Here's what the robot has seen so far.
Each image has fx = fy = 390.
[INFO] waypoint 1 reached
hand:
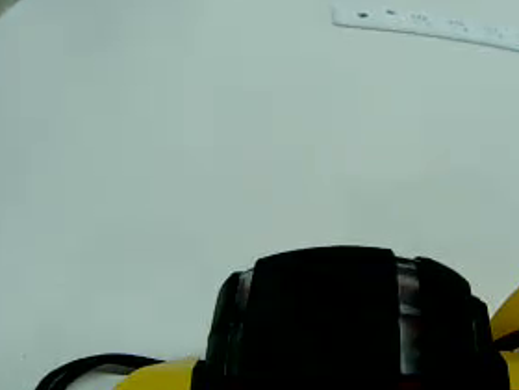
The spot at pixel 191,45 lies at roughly 32.1 cm from the camera.
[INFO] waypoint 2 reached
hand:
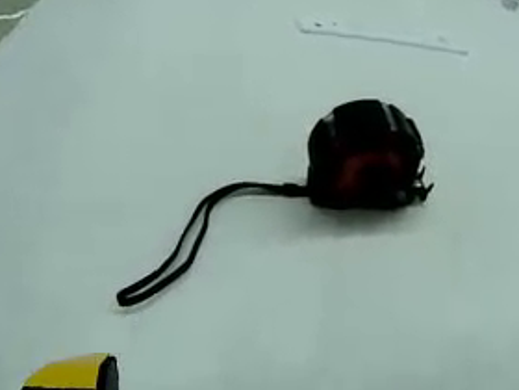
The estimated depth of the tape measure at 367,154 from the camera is 26.8 cm.
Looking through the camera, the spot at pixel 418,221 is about 31.4 cm away.
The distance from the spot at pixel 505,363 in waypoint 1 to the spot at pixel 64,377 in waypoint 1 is 17.2 cm.
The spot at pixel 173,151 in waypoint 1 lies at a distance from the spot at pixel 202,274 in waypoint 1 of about 8.6 cm.
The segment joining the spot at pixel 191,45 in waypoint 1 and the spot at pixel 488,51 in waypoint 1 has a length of 28.3 cm.
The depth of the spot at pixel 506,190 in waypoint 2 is 35.0 cm.
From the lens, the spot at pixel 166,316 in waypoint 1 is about 17.3 cm away.
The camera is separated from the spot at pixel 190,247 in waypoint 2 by 28.0 cm.
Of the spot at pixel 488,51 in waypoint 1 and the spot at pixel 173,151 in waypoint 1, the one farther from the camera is the spot at pixel 488,51 in waypoint 1.
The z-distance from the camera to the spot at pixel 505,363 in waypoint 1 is 8.1 cm.
